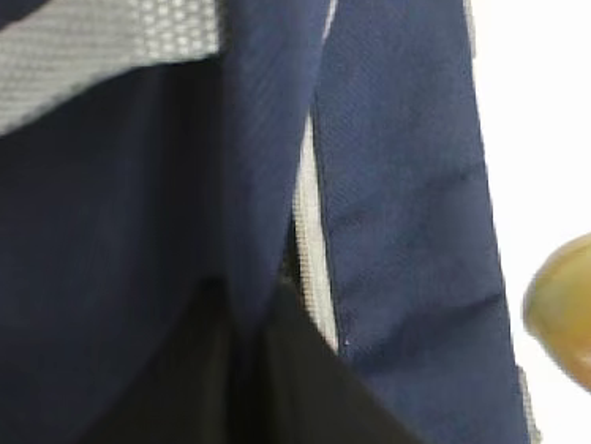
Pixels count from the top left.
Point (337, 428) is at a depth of 8 cm.
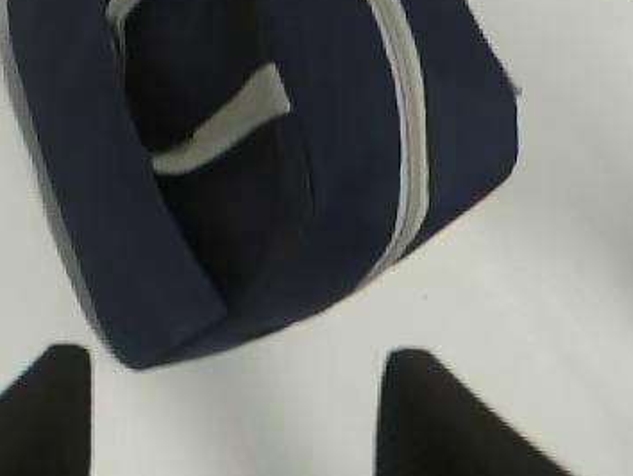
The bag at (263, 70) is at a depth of 33 cm.
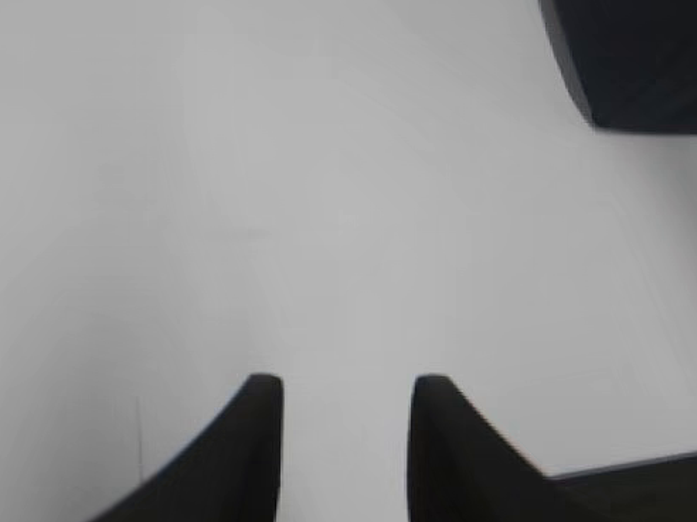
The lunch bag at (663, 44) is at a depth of 39 cm.
